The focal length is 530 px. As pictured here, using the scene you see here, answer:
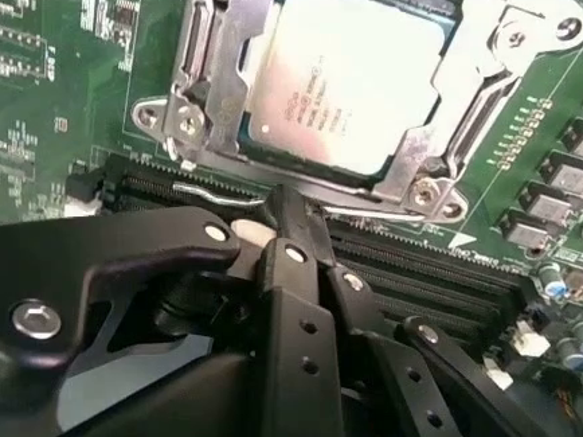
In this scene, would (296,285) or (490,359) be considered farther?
(490,359)

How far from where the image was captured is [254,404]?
0.074 m

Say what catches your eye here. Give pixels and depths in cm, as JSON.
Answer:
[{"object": "cpu", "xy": [349, 67], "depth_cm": 13.4}]

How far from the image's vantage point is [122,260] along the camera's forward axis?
0.287 feet

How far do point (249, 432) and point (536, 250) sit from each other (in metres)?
0.134

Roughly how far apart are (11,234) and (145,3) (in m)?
0.080

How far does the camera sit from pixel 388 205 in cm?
16.5

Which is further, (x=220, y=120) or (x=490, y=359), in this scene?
(x=490, y=359)

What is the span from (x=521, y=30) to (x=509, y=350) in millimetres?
102

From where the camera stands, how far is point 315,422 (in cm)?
7.0

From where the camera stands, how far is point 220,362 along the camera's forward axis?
84mm

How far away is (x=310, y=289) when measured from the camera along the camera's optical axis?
0.361 ft

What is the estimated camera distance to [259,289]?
0.343 feet

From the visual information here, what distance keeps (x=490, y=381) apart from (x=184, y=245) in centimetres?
6.9

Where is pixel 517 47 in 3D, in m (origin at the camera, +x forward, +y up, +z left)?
(0.132, 0.040, -0.054)

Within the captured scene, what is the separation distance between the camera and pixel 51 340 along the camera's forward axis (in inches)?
2.58

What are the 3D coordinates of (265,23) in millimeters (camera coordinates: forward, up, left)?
(129, 46, 6)

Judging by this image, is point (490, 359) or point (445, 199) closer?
point (445, 199)
